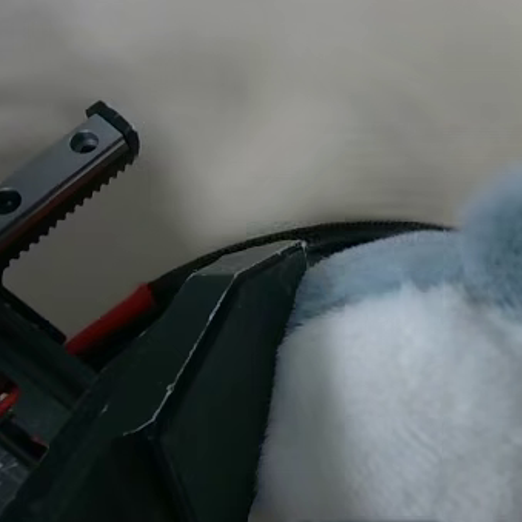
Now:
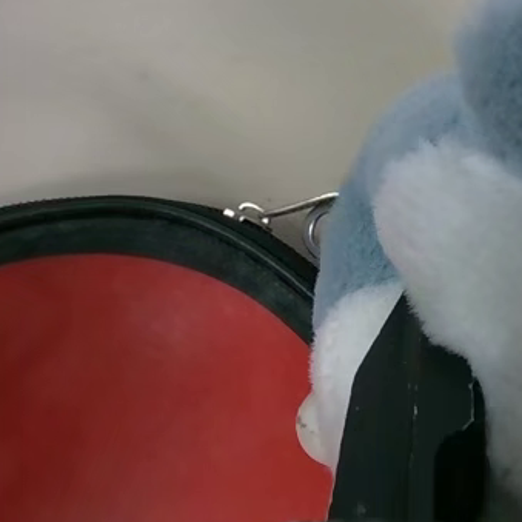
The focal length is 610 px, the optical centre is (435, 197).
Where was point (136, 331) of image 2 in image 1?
hidden
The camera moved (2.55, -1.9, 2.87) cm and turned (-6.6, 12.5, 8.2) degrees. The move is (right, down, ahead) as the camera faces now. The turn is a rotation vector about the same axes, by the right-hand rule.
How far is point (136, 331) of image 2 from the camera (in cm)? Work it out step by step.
Same point in image 1: hidden, so can't triangulate
Depth ~ 13.3 cm
